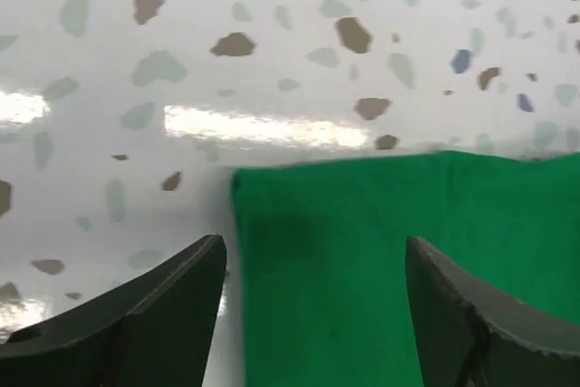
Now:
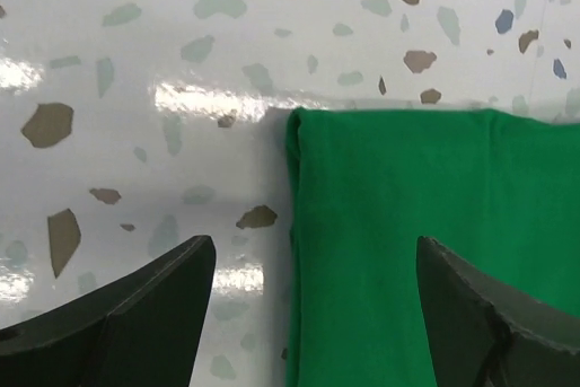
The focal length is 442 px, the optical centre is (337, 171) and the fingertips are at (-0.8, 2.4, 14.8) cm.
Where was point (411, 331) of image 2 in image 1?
[371, 381]
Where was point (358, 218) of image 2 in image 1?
[307, 273]
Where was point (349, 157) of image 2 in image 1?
[294, 214]
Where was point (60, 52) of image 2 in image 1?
out of view
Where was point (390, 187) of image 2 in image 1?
[340, 240]
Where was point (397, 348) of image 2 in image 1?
out of view
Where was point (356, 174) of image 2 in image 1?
[302, 230]
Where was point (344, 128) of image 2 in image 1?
[287, 185]
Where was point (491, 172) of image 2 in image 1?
[451, 215]
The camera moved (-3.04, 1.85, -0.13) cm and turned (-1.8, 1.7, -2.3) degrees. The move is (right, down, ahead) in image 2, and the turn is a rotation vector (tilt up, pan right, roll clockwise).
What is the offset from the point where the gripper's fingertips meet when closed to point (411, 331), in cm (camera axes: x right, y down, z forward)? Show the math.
In image 1: (371, 381)
Lens distortion: small
Without the rotation = (371, 381) rotated by (1.8, -1.7, 2.3) degrees = (349, 365)
Disparity in x = 349 - 411 = -62 px
Pixels from centre = 349 - 337 = 12 px
Depth = (focal length * move right - pixels from centre * move ahead) / disparity = (442 * (-3.04) - 12 * (-0.13)) / (-62) = (-1343.68 - (-1.56)) / (-62) = -1342.12 / (-62) = 21.6 cm
Right of the camera = (x - centre x) * depth / focal length = (411 - 337) * 21.6 / 442 = 3.6 cm
Down from the camera = (y - centre y) * depth / focal length = (331 - 171) * 21.6 / 442 = 7.8 cm
Offset = (right, down, depth) - fingertips = (3.6, 7.8, 21.6) - (-0.8, 2.4, 14.8) = (4.4, 5.4, 6.8) cm
Between the fingers? no
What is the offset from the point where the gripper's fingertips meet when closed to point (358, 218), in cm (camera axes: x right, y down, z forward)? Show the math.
In image 1: (307, 273)
Lens distortion: small
Without the rotation = (307, 273) rotated by (1.8, -1.7, 2.3) degrees = (290, 257)
Disparity in x = 290 - 358 = -68 px
Pixels from centre = 290 - 337 = -47 px
Depth = (focal length * move right - pixels from centre * move ahead) / disparity = (442 * (-3.04) - (-47) * (-0.13)) / (-68) = (-1343.68 - 6.11) / (-68) = -1349.79 / (-68) = 19.8 cm
Right of the camera = (x - centre x) * depth / focal length = (358 - 337) * 19.8 / 442 = 0.9 cm
Down from the camera = (y - centre y) * depth / focal length = (218 - 171) * 19.8 / 442 = 2.1 cm
Offset = (right, down, depth) - fingertips = (0.9, 2.1, 19.8) - (-0.8, 2.4, 14.8) = (1.7, -0.3, 5.0) cm
Between the fingers? no
